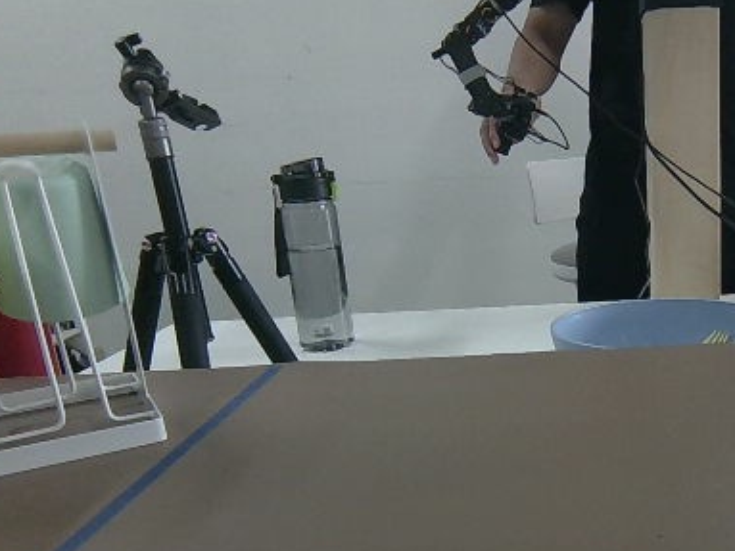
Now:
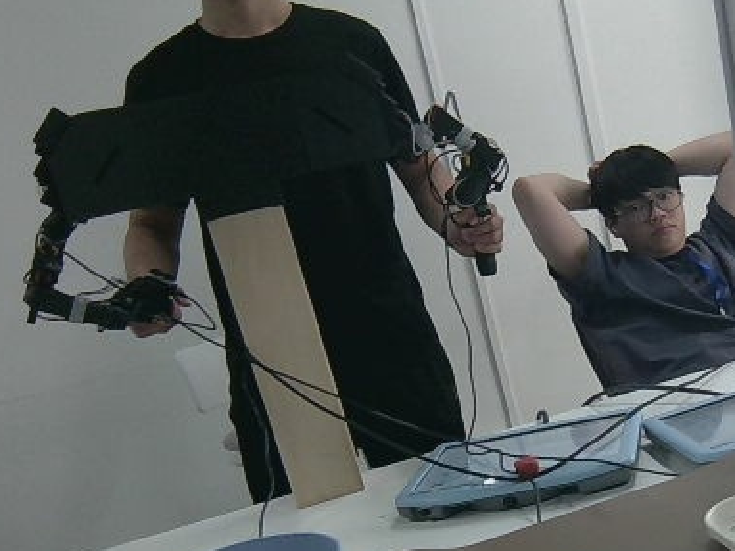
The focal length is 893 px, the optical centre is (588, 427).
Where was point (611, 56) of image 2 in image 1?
out of view
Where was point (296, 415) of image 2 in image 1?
[679, 213]
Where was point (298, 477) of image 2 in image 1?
[662, 281]
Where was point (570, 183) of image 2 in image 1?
out of view
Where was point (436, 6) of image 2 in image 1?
out of view
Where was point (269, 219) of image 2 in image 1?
[704, 19]
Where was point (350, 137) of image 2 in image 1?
out of view
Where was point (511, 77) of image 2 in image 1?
out of view
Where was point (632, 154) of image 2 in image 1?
out of view
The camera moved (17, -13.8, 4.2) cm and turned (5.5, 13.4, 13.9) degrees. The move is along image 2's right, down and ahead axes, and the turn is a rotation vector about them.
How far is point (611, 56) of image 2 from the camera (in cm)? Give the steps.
In image 1: out of view, so can't triangulate
Depth by eye: about 258.2 cm
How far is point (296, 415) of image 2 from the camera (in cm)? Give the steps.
In image 1: (679, 213)
Lens distortion: small
With the camera's turn undone = (679, 213) rotated by (-5.5, -13.4, -13.9) degrees = (428, 310)
Parallax in x = 428 - 296 = 132 px
Pixels from centre = 428 - 588 = -160 px
Depth = (focal length * move right - pixels from centre * move ahead) / parallax = (893 * 17 - (-160) * 4.2) / 132 = (15181 - (-672)) / 132 = 15853 / 132 = 120.1 cm
